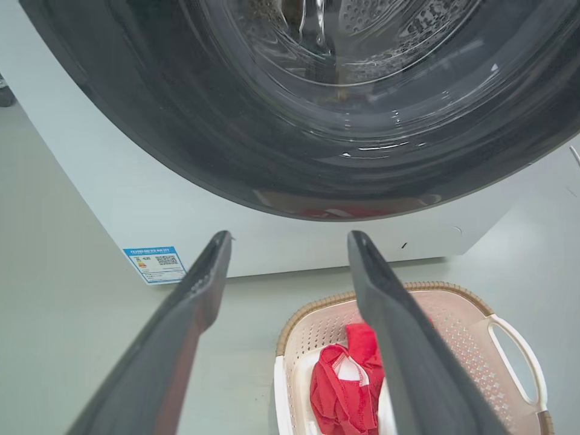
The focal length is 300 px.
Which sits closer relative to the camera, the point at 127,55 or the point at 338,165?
the point at 127,55

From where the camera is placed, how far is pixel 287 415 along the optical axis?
1.005 ft

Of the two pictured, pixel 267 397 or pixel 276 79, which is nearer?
pixel 276 79

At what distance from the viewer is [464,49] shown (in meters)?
0.277

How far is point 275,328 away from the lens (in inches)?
19.74

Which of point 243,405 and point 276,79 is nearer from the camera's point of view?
point 276,79

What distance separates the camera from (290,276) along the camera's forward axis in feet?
1.833

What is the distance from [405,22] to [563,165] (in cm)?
89.5

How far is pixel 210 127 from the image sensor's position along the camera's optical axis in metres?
0.245

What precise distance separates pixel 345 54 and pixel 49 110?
0.852 ft

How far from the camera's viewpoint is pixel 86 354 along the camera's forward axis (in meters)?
0.455

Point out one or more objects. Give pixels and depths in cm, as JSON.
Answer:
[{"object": "basket", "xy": [444, 288], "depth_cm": 40.4}]

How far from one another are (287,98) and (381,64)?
0.103 m

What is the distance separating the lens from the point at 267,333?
49.5 cm

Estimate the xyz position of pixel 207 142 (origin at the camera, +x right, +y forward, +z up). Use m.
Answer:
(-0.070, 0.251, 0.064)

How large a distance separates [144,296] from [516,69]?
1.951 ft

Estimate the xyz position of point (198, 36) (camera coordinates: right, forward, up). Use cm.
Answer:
(-6.4, 20.3, 12.8)

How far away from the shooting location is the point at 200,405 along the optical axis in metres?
0.428
